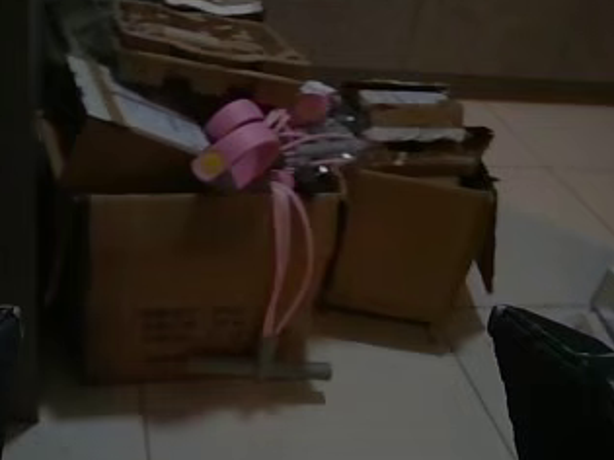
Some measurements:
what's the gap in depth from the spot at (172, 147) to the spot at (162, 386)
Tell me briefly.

The depth of the spot at (162, 386) exceeds that of the spot at (172, 147) by 5.9 in.

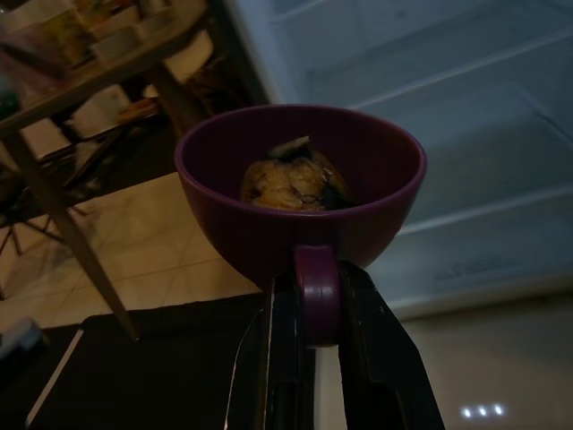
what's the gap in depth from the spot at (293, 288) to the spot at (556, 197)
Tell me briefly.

The depth of the spot at (556, 197) exceeds that of the spot at (293, 288) by 15.3 in.

